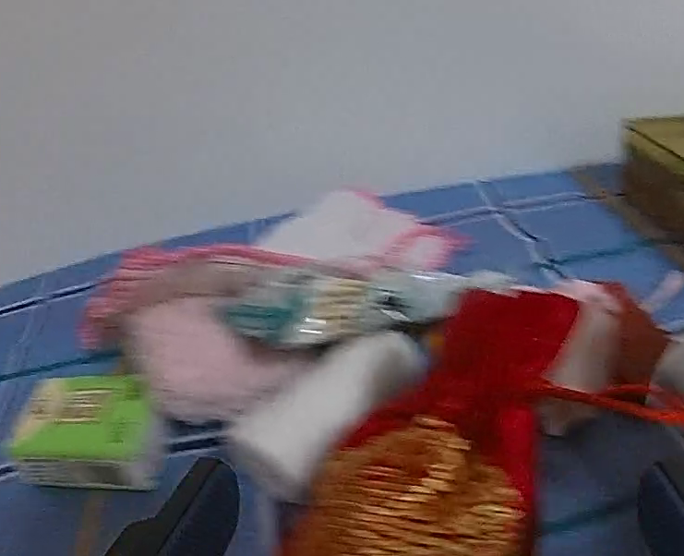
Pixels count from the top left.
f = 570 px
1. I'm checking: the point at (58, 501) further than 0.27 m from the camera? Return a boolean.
false
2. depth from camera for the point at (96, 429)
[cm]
about 20.8 cm
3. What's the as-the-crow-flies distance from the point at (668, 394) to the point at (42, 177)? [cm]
about 38.3 cm
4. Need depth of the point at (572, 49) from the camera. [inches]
about 14.2 in
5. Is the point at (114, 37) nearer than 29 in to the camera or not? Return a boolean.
true
